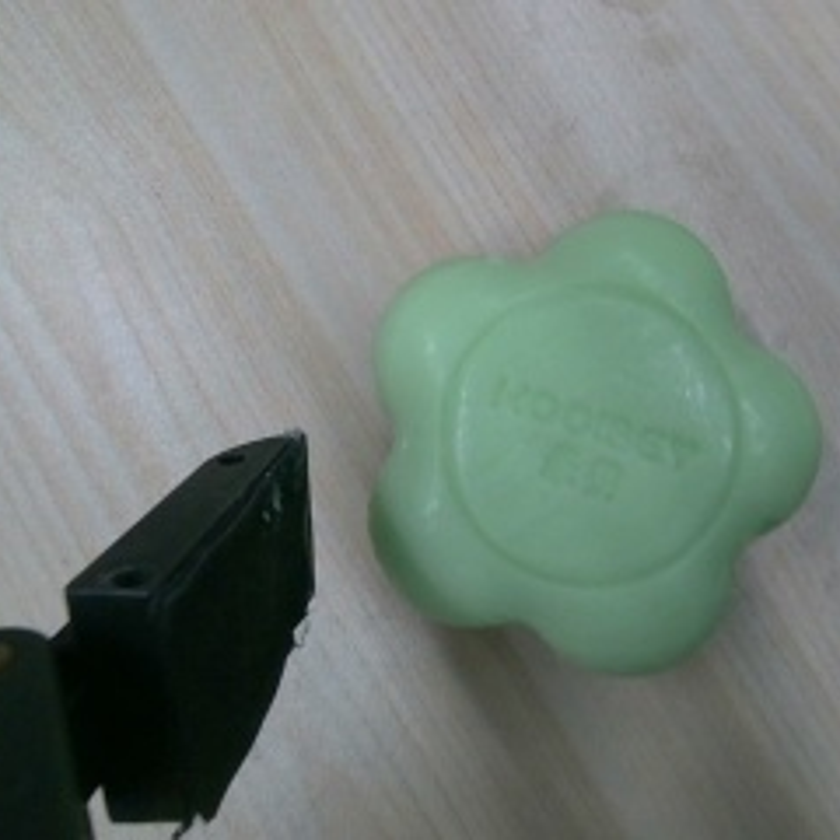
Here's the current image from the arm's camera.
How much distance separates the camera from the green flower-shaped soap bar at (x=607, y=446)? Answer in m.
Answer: About 0.100 meters from the camera.
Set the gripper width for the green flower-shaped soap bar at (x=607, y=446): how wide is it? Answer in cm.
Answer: Best guess: 5.7 centimeters.
